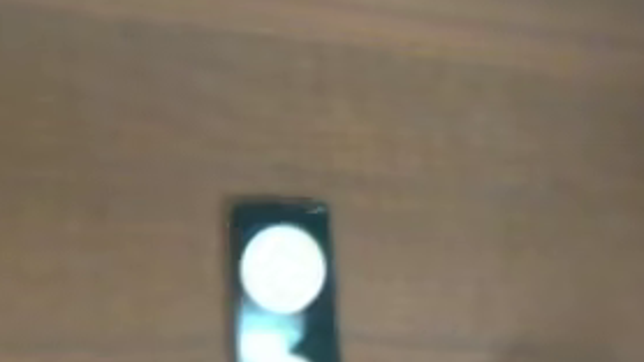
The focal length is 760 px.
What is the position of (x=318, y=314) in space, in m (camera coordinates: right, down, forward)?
(-0.004, 0.089, 0.508)

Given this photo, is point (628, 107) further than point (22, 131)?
Yes

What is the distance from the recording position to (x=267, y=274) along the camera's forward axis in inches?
19.88

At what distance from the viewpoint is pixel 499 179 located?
0.601 meters

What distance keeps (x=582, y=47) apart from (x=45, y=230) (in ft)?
1.568

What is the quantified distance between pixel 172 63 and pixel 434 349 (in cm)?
27.4

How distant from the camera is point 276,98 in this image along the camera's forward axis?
1.830ft

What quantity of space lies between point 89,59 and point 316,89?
0.169 m

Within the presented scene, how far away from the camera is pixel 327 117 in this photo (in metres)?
0.567

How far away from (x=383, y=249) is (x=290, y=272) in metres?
0.075

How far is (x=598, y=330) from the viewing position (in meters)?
0.585

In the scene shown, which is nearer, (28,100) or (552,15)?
(28,100)

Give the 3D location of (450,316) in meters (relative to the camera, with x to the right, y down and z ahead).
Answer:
(0.089, 0.096, 0.547)

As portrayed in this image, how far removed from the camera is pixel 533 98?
2.099 ft

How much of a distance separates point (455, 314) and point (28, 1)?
37.7 centimetres

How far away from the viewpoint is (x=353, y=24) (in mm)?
604

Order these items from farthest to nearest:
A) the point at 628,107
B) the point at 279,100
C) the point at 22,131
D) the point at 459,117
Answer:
the point at 628,107, the point at 459,117, the point at 279,100, the point at 22,131

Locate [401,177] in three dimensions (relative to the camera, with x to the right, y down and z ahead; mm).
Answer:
(58, -3, 572)

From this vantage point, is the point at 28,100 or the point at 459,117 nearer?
the point at 28,100

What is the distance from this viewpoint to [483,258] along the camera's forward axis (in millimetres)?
573

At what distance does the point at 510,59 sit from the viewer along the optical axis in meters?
0.647

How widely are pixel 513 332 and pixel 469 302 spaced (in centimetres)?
3.9

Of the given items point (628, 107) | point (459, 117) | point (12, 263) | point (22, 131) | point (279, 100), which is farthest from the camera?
point (628, 107)
